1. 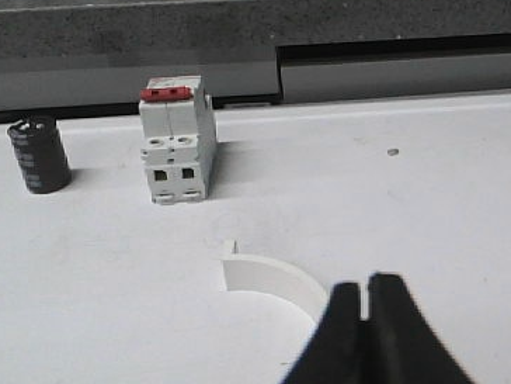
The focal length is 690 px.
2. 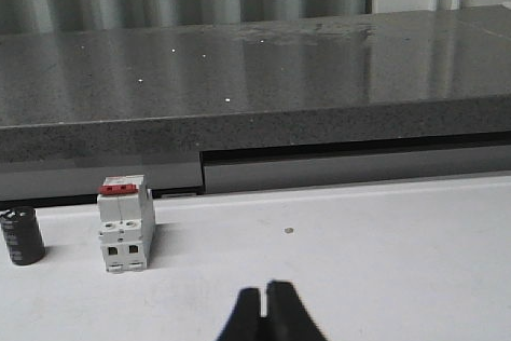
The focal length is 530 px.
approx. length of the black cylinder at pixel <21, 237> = 0.054 m
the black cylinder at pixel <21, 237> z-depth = 0.474 m
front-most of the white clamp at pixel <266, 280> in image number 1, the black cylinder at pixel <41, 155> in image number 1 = the white clamp
